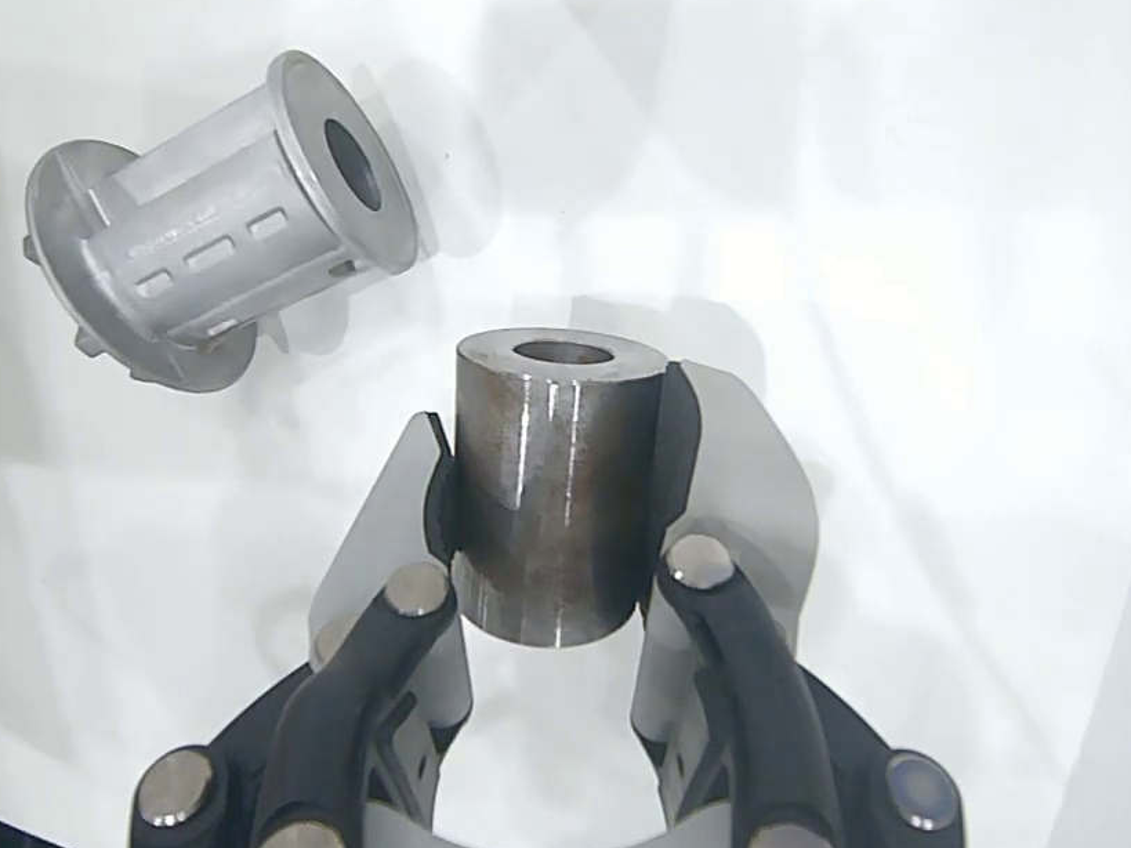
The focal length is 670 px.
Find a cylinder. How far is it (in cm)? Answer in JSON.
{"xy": [558, 410], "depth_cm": 10.5}
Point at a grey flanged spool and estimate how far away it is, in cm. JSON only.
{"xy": [171, 249], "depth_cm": 12.6}
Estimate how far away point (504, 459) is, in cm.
11.0
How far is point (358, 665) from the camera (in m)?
0.074
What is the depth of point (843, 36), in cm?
13.0
